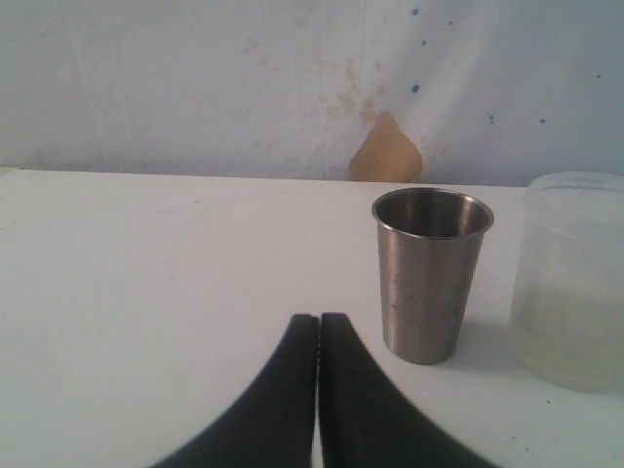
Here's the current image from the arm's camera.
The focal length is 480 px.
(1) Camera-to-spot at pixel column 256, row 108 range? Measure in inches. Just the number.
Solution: 28.9
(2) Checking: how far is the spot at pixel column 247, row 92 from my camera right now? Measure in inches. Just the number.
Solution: 28.5
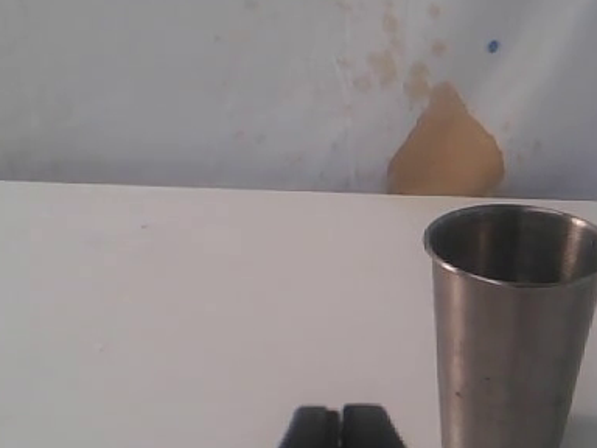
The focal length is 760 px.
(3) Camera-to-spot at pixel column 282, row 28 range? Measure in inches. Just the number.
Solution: 28.1
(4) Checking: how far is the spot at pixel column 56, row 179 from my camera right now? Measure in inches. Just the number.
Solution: 32.0
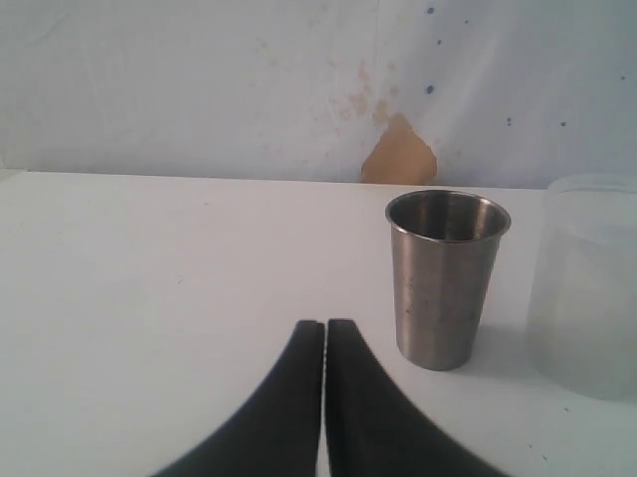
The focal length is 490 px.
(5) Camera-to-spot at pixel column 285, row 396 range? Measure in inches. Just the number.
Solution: 3.2
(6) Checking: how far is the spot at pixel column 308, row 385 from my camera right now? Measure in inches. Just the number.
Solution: 3.3
